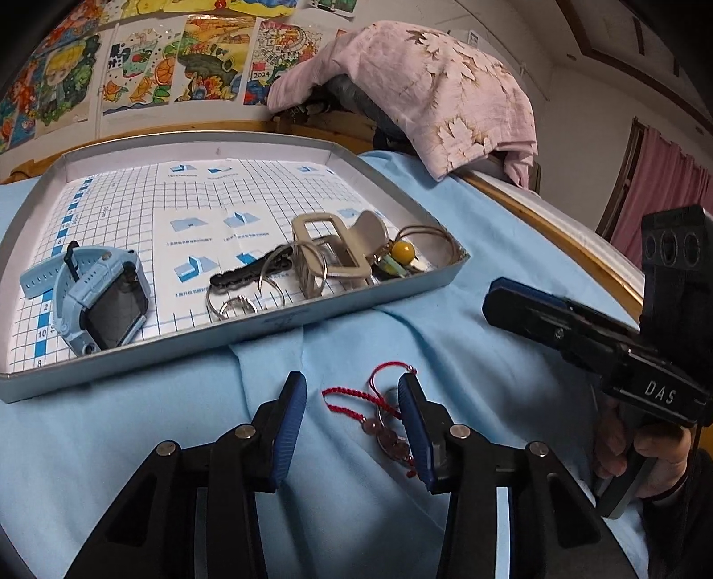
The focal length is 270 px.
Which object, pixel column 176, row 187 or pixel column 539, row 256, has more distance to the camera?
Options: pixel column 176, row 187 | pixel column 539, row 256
pixel column 539, row 256
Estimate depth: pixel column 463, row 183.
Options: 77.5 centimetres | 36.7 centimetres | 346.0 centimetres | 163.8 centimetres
36.7 centimetres
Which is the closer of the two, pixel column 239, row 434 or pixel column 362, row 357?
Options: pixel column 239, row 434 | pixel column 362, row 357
pixel column 239, row 434
